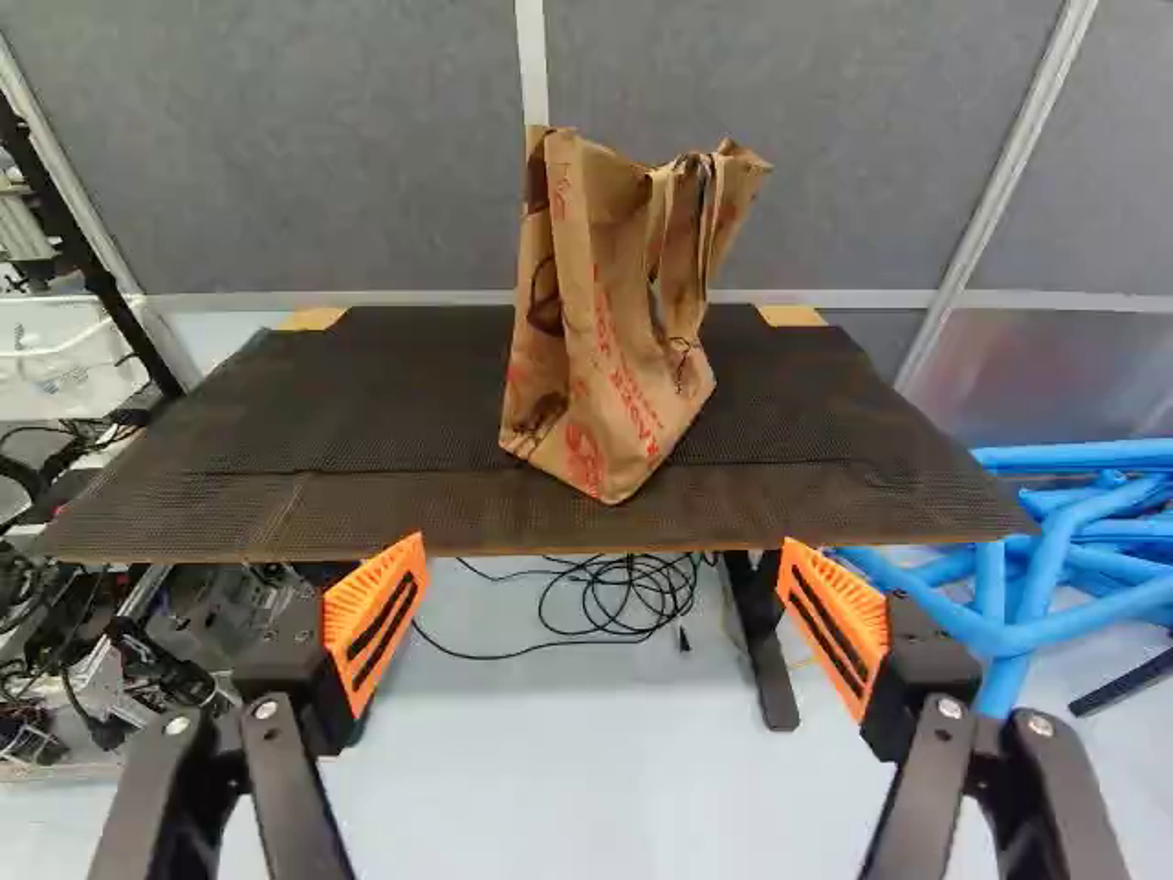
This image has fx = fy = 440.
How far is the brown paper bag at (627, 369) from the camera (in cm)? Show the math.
Real size ≈ 31.4 cm
Opposite edges: (614, 503), (647, 167)
Apparent size = √((647 - 614)² + (503 - 167)²) = 338 px
Distance = focal length × real size / apparent size = 440 × 31.4 / 338 = 40.9 cm
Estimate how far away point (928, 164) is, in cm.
85.5
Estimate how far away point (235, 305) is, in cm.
92.7
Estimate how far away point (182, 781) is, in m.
0.090
